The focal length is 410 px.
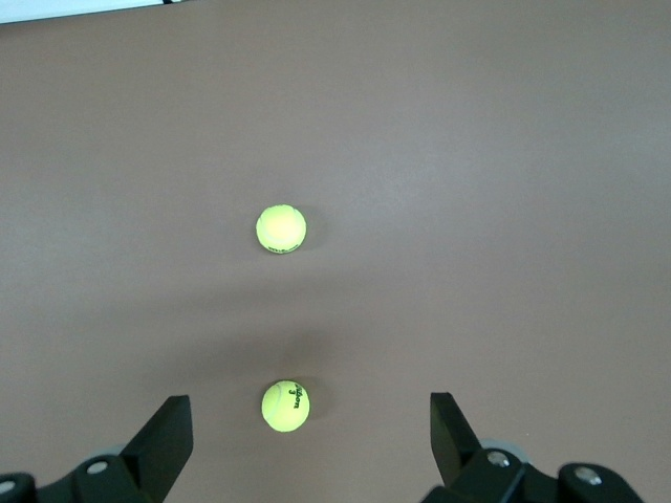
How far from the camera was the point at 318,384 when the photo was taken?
0.61 m

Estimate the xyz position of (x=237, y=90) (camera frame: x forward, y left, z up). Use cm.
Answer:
(58.3, 14.5, 23.5)

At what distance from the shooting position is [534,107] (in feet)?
1.92

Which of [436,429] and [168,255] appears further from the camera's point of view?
[168,255]

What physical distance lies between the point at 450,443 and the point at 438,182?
0.51m

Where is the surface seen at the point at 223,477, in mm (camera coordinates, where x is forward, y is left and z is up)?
(616, 175, -343)

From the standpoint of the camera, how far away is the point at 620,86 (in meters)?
0.58

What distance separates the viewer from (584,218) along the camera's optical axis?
0.60 metres

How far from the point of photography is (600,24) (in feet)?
1.90

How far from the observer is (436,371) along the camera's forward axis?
1.998 feet

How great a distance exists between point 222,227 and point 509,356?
1.537 feet

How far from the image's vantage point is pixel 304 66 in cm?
58.1

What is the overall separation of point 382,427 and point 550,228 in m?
0.39

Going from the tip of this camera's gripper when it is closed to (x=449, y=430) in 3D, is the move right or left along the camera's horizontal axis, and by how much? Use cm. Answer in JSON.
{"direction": "right", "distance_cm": 4.5}

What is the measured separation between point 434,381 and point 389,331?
10.3cm

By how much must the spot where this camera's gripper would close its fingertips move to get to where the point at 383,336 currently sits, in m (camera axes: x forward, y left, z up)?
(0.442, -0.078, -0.065)

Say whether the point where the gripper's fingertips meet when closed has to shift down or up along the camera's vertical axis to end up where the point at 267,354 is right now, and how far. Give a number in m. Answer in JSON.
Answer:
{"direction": "down", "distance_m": 0.092}

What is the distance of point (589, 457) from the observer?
61.8 centimetres

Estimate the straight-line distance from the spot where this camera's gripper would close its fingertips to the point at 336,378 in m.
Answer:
0.46

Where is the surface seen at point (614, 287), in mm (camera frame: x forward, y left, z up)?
(603, -415, -52)

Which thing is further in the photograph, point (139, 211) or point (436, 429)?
point (139, 211)

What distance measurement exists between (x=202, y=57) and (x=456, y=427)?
0.61 metres

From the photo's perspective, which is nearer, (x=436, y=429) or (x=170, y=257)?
(x=436, y=429)

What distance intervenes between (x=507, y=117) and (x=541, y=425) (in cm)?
46.6

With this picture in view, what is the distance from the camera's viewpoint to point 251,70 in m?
0.58
